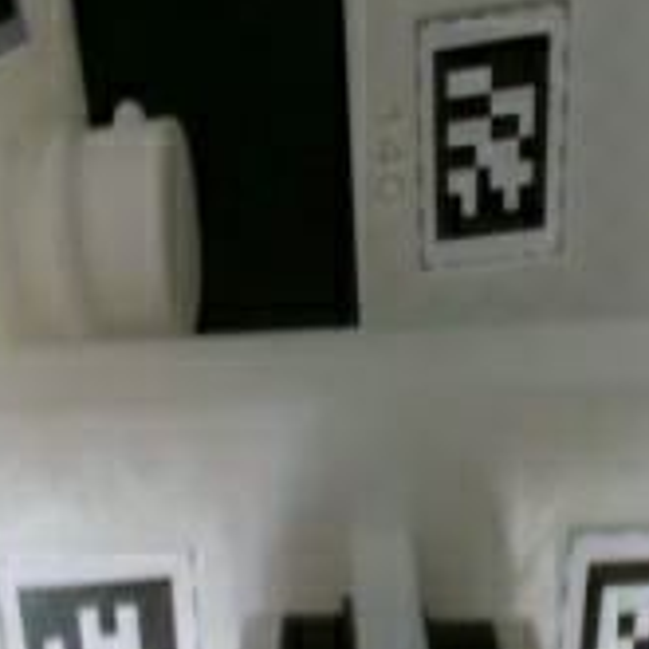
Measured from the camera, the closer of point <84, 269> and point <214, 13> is point <84, 269>.
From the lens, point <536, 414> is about 7 cm away.
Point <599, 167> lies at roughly 11 cm from the camera.
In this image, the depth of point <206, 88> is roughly 12 cm.
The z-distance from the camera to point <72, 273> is 9 cm.
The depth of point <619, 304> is 12 cm.
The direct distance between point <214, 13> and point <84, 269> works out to 5 cm.
